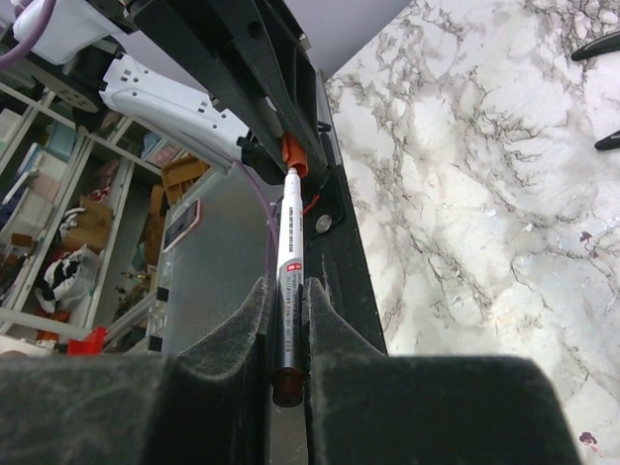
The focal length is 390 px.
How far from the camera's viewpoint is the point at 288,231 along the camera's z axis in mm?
164

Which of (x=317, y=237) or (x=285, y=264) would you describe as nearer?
(x=285, y=264)

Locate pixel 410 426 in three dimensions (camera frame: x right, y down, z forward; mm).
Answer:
(8, 15, 30)

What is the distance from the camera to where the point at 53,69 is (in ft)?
1.498

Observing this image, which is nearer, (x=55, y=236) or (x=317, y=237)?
(x=317, y=237)

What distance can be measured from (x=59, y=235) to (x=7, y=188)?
379mm

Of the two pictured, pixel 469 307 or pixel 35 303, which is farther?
pixel 35 303

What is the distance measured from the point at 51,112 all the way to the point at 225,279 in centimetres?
235.1

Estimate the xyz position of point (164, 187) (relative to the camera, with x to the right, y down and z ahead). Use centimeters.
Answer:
(-90.6, -28.1, 241.7)

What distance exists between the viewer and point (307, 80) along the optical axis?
0.245m

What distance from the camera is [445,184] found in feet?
1.452

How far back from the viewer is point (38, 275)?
6.157 ft

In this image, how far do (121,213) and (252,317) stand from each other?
2.569m

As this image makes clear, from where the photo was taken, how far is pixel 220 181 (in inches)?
35.92

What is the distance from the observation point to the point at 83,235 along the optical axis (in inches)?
82.11

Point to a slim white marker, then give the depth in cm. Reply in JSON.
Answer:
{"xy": [289, 240], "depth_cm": 15.9}

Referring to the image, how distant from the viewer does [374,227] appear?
495 millimetres

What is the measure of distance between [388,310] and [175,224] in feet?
2.304
